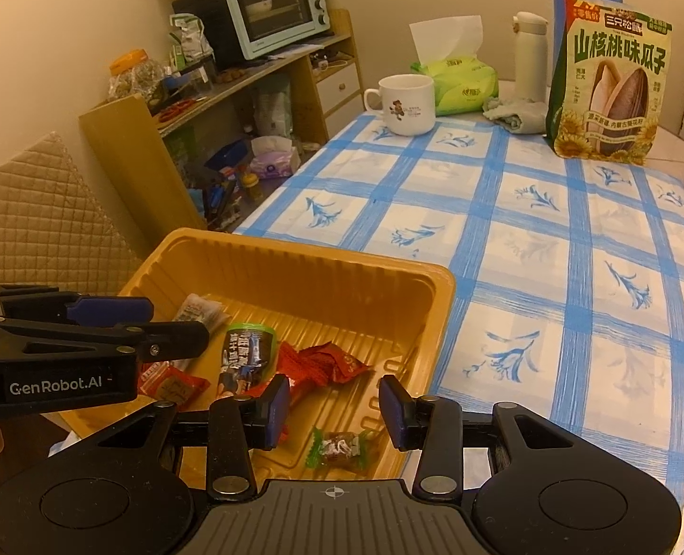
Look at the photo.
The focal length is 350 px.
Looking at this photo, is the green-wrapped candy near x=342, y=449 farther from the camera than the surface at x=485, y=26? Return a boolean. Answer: false
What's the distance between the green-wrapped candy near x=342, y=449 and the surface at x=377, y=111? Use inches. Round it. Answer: They're about 22 in apart.
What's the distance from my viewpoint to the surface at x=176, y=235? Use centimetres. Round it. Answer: 32 cm or so.
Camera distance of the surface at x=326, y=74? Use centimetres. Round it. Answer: The depth is 107 cm.
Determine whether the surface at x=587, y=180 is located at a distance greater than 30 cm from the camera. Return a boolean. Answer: true
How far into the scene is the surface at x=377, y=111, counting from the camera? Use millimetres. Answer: Roughly 591 mm from the viewpoint.
